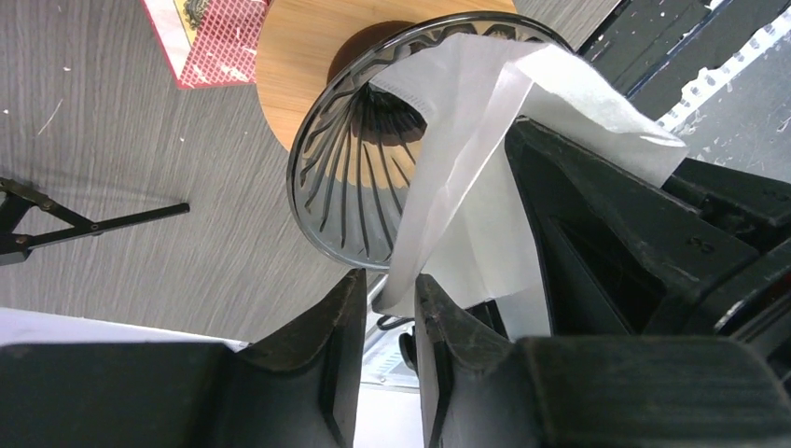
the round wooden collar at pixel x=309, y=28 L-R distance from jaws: 32 millimeters to the left
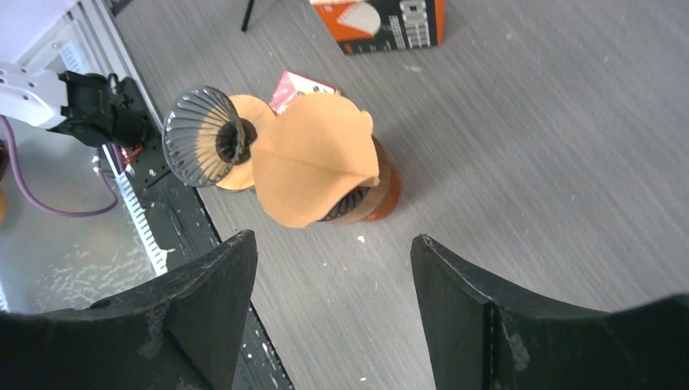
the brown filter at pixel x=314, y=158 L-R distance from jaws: 20 millimeters to the left
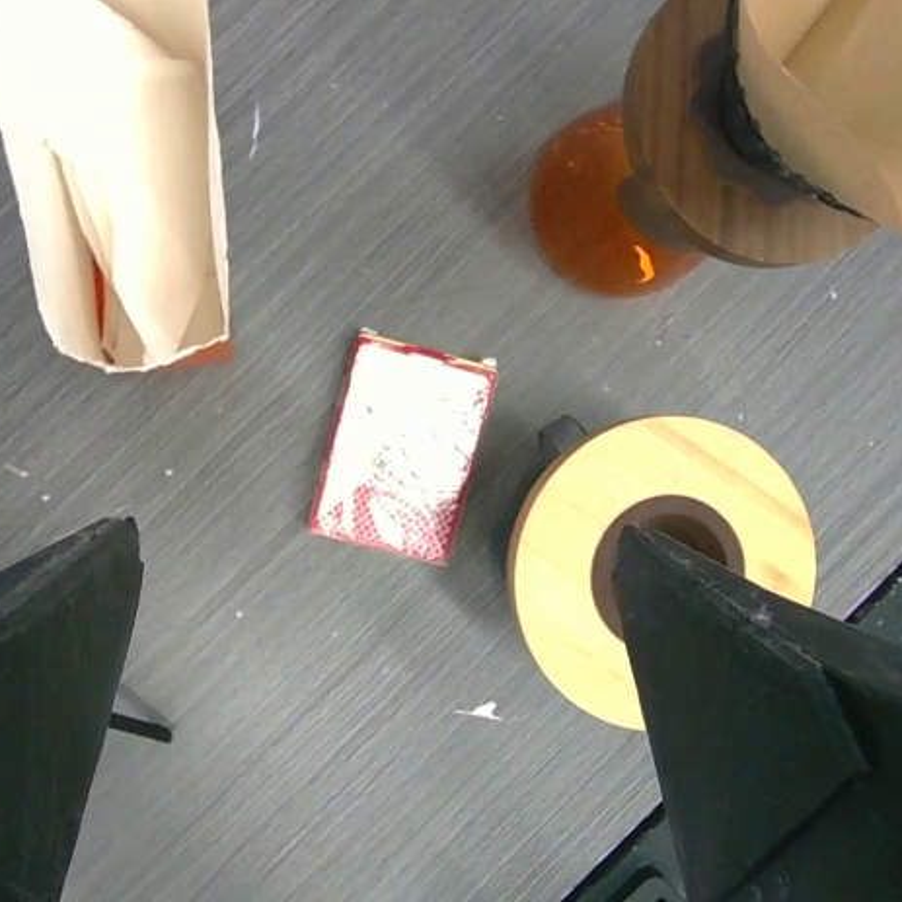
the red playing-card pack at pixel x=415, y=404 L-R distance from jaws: 15 millimeters to the right
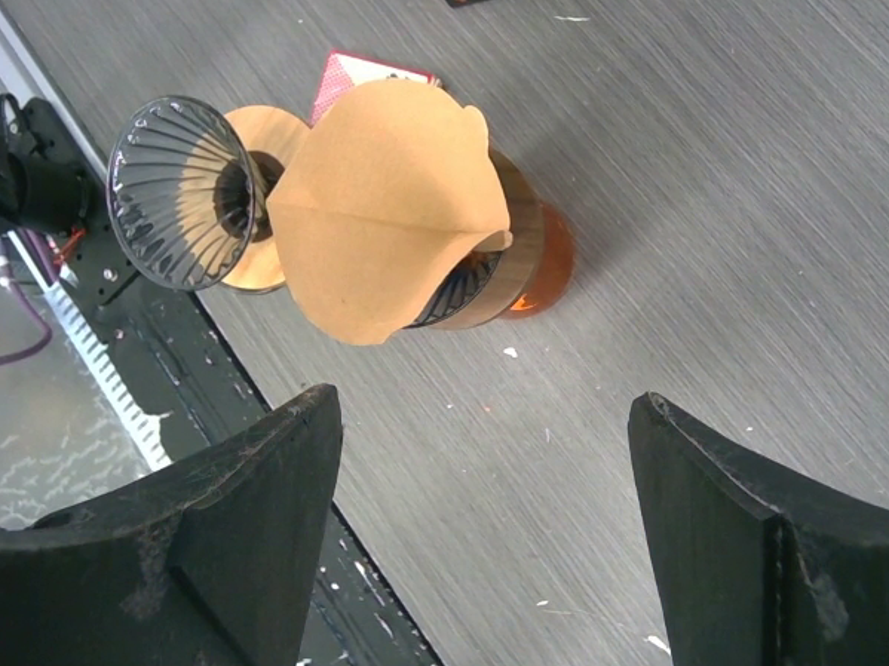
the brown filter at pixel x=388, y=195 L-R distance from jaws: 39 millimeters to the left
